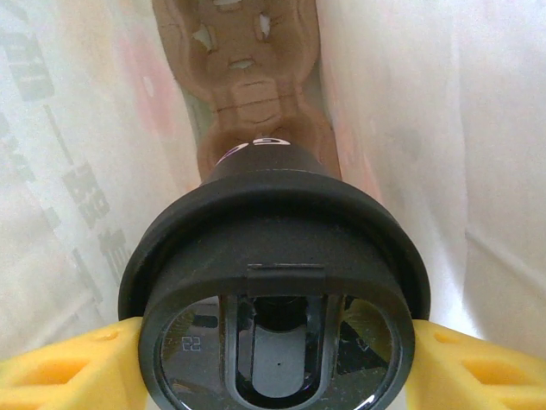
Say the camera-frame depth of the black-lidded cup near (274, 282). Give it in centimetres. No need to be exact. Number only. 7
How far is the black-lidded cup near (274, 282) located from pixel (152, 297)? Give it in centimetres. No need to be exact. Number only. 3
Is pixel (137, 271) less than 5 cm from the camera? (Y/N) N
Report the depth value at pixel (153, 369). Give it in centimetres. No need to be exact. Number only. 8
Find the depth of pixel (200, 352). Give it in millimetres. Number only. 81
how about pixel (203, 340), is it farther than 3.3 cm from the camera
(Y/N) Y
